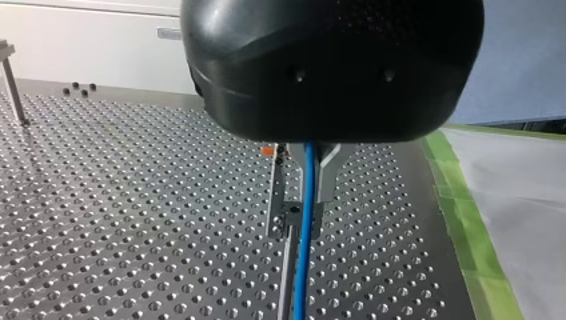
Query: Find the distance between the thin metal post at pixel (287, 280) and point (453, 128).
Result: 507 millimetres.
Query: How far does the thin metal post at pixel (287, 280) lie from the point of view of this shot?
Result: 261 millimetres.
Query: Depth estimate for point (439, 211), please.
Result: 453 millimetres.
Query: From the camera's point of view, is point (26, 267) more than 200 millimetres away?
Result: Yes.
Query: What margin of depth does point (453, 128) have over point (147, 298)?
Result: 343 millimetres.
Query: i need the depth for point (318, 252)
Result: 381 millimetres.
